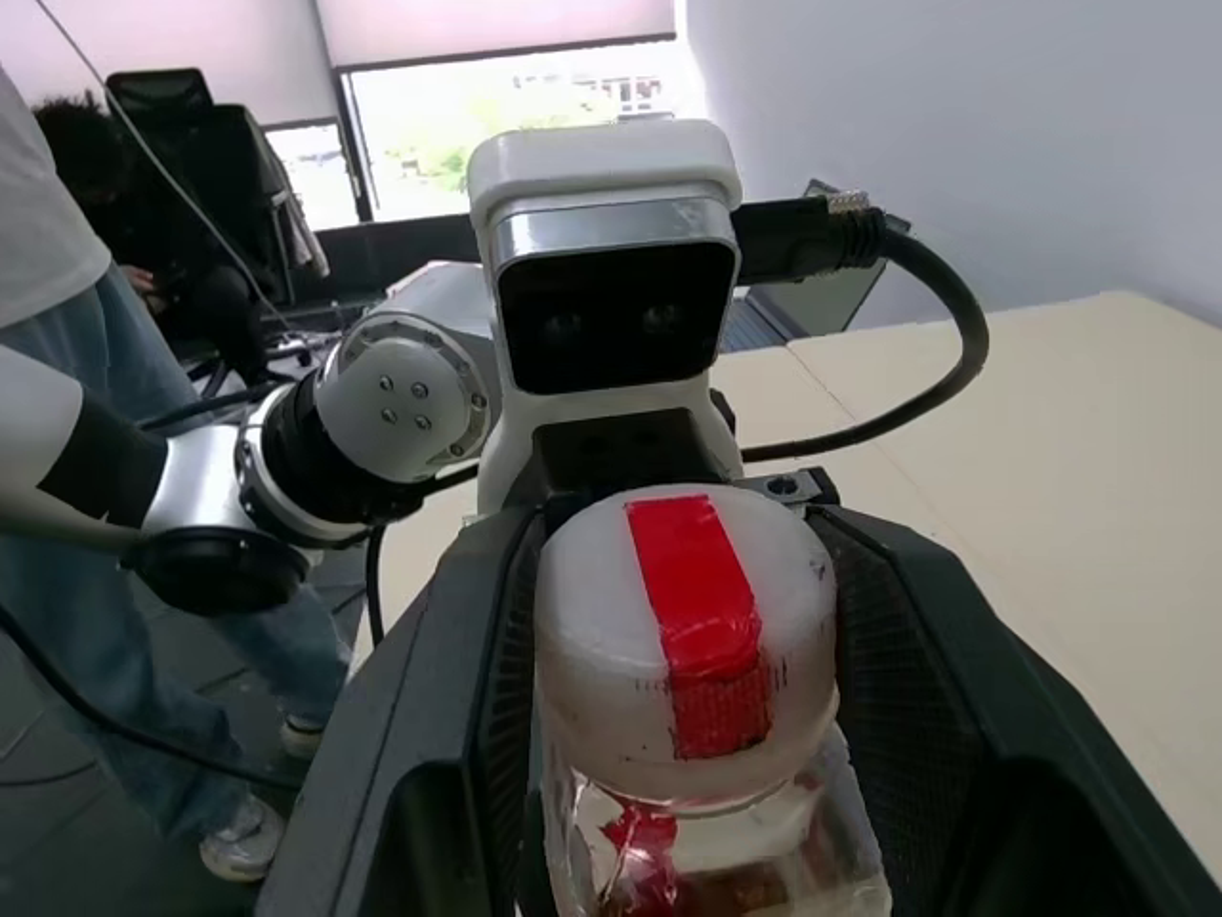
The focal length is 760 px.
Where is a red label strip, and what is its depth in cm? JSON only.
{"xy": [697, 587], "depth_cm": 8.4}
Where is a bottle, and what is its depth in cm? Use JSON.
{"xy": [701, 793], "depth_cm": 8.5}
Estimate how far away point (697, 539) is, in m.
0.090
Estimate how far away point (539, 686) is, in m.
0.090
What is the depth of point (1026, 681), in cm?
6.4
